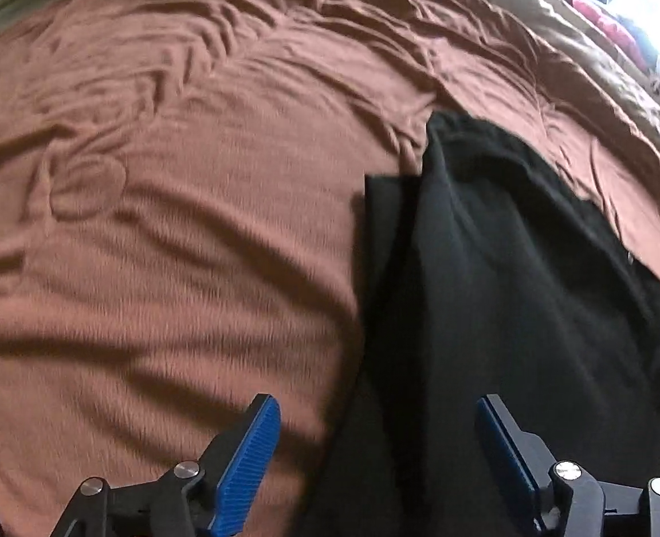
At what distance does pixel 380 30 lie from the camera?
416mm

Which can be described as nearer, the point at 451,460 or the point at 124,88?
the point at 451,460

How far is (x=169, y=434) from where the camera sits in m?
0.127

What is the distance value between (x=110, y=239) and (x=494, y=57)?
66.0 cm

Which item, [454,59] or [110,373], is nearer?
[110,373]

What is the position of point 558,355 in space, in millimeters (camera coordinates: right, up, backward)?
(147, -54, -188)

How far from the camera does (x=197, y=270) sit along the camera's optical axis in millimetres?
170

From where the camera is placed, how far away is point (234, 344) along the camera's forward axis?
156 mm

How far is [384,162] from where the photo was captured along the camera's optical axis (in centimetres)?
26.6

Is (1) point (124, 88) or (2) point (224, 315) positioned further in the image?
(1) point (124, 88)

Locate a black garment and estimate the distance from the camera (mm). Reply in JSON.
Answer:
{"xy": [497, 320], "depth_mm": 189}

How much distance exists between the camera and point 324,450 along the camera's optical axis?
0.145 m

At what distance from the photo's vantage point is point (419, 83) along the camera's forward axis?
0.361m

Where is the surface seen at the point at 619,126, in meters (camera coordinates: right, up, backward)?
(0.618, 0.341, -0.536)

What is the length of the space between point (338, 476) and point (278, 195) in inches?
6.24

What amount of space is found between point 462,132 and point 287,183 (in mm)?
168

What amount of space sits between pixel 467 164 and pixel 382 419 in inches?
8.18

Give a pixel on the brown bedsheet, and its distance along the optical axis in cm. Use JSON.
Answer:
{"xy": [154, 193], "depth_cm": 18.5}

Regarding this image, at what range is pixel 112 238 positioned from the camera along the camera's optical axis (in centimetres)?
16.4
